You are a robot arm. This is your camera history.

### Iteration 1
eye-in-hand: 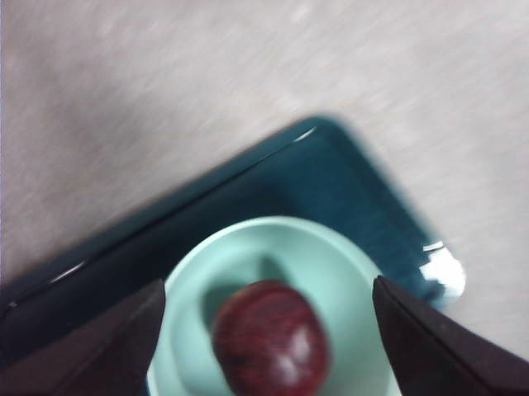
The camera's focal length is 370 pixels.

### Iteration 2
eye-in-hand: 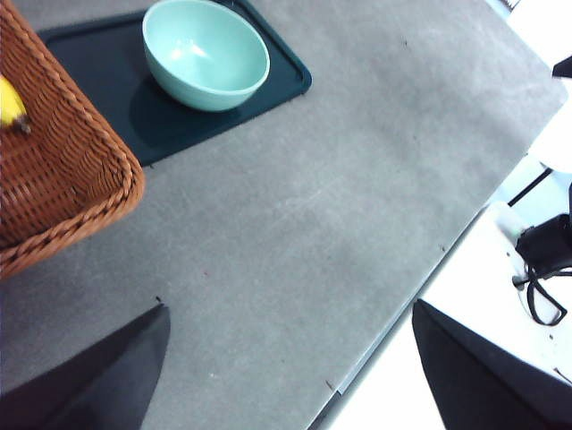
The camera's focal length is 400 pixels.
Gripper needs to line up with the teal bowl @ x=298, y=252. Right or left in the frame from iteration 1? right
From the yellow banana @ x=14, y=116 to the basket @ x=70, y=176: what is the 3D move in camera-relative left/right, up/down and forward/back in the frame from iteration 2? 2.5 centimeters right / 4.0 centimeters down / 2.8 centimeters forward
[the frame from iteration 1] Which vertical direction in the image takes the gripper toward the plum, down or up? down
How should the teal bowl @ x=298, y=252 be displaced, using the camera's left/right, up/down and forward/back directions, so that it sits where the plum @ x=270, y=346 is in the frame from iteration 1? 1.6 centimeters left / 4.0 centimeters down / 3.6 centimeters back
